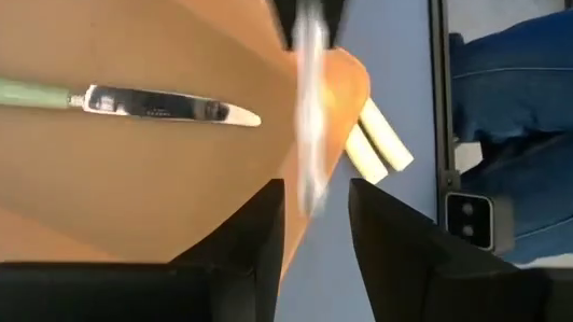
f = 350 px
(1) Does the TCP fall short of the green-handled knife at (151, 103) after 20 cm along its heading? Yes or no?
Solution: No
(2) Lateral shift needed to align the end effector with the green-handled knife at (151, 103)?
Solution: Estimate: 10 cm to the left.
